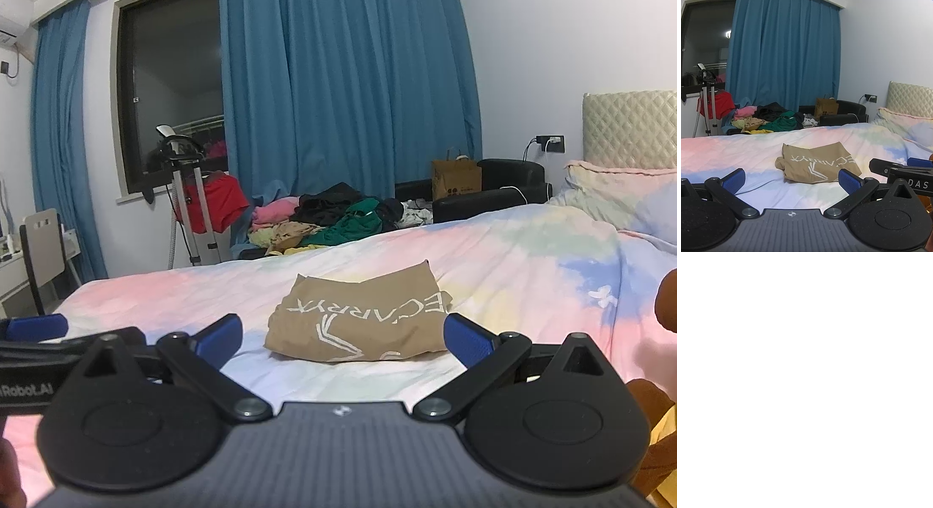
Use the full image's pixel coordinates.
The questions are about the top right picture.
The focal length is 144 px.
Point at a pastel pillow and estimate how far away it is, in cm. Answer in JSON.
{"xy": [907, 128], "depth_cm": 86.2}
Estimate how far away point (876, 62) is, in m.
1.301
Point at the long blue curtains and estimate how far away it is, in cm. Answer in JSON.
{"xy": [785, 54], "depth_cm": 165.5}
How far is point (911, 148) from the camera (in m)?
0.598
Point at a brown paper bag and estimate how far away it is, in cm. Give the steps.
Position in the image: (826, 108)
Edge pixels: (815, 109), (838, 108)
Span in pixels = √((838 - 815)² + (109 - 108)²) = 23 px
Real span ≈ 30.7 cm
Distance from the camera = focal length × real span / span in pixels = 144 × 30.7 / 23 = 192.2 cm
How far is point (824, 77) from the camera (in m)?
1.935
